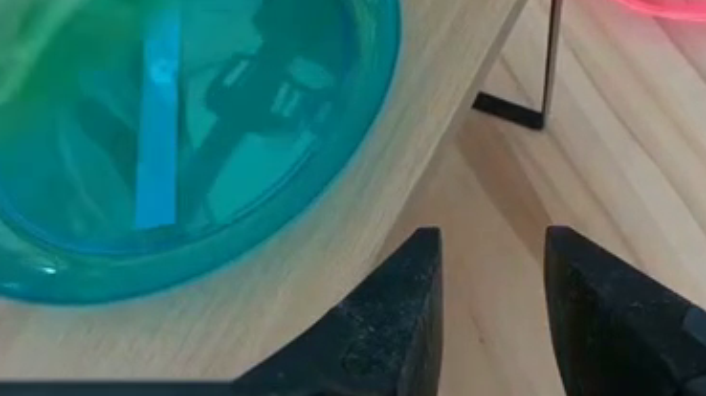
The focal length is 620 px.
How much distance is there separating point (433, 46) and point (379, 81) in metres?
0.02

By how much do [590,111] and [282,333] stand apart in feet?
0.78

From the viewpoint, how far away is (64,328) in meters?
0.18

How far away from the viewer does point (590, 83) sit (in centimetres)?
33.6

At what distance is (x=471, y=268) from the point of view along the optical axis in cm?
31.0

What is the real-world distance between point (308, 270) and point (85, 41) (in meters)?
0.11

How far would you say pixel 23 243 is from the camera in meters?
0.19

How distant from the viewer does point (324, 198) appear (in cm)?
17.7

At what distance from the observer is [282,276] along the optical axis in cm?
17.0

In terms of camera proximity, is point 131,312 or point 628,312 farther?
point 131,312

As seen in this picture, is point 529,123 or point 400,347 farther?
point 529,123

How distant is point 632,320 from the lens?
68 millimetres

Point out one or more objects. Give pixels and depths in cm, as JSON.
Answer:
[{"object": "blue plate", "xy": [142, 121], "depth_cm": 19.9}]

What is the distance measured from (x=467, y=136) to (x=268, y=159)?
0.594 feet

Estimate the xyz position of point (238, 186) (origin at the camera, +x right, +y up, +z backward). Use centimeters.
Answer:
(-3.1, 0.4, -18.1)

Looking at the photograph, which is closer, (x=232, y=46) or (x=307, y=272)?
(x=307, y=272)

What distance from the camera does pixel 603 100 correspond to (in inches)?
13.01

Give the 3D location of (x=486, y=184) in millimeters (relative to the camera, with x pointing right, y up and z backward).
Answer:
(72, 7, -326)
